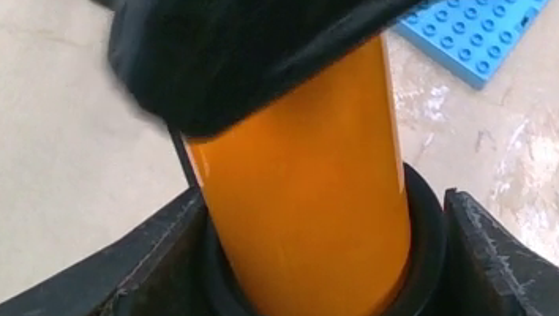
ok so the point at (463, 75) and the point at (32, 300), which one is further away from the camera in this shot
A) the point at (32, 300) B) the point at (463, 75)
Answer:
B
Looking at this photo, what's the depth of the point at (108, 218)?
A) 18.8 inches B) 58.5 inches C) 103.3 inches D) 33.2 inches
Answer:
A
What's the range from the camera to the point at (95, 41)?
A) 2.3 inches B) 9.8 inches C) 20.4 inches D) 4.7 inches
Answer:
C
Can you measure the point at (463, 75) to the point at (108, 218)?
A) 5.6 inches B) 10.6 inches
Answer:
B
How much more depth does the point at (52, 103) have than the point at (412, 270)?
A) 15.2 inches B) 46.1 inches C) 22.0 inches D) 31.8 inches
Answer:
A
